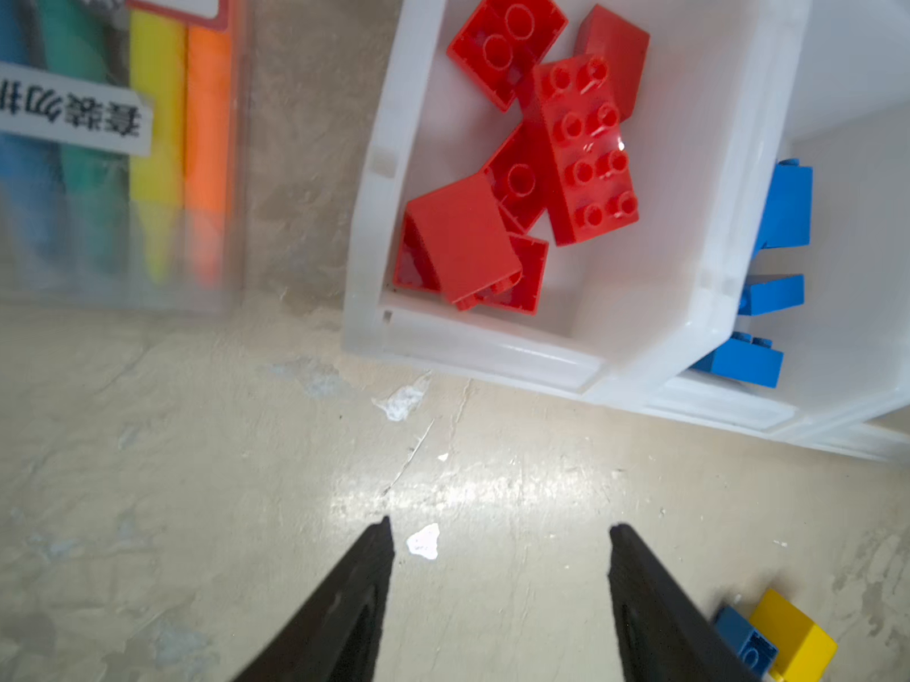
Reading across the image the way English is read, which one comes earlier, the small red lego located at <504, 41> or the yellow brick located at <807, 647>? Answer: The small red lego.
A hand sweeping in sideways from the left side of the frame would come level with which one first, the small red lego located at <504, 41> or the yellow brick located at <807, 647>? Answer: The small red lego.
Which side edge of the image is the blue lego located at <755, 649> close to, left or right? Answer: Right.
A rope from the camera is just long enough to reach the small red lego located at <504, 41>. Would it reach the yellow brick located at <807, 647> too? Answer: No.
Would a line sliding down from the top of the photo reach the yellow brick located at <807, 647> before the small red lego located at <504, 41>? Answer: No.
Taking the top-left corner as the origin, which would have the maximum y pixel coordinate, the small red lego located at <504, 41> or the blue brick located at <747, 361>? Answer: The blue brick.
